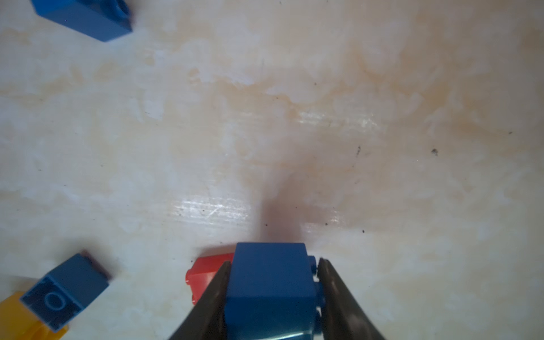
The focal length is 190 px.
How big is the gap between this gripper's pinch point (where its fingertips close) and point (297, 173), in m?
0.055

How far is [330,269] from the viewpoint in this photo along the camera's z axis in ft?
0.276

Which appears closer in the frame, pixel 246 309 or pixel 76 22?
pixel 246 309

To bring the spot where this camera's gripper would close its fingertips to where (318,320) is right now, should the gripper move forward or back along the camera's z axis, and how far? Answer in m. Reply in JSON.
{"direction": "back", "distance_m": 0.019}

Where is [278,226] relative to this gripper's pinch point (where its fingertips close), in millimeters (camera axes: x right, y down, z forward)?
(4, -9, 37)

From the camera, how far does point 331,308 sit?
0.071m

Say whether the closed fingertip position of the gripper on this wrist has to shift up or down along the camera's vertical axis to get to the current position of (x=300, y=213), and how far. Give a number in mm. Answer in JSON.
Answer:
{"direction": "up", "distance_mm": 19}

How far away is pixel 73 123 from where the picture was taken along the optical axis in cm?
12.3

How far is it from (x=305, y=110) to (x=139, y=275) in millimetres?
167

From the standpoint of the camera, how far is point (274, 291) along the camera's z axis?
7.4 cm

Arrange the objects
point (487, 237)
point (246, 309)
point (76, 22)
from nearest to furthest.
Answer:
point (246, 309) < point (76, 22) < point (487, 237)

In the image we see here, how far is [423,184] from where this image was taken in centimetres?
12.0

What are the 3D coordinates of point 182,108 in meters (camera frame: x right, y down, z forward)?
(-0.056, -0.031, 0.117)

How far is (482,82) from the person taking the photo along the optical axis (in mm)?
107

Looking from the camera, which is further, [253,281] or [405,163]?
[405,163]

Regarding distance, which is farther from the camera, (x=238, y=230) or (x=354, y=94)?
(x=238, y=230)

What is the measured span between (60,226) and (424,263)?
26.2 cm

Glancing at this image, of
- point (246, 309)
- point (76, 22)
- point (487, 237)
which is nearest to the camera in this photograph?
point (246, 309)

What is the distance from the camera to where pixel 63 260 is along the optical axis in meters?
0.146

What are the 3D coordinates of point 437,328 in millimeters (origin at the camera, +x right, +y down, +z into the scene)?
(122, 117, 143)

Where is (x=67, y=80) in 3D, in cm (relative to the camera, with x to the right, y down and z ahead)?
(-12.8, -4.7, 11.7)

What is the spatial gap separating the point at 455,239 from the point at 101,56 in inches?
9.80

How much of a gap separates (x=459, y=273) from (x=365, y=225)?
0.075 meters

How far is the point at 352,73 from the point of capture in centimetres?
10.9

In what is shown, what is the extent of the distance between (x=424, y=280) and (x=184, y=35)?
21.7 centimetres

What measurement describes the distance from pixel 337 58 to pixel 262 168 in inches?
2.92

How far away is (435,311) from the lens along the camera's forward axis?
5.50 inches
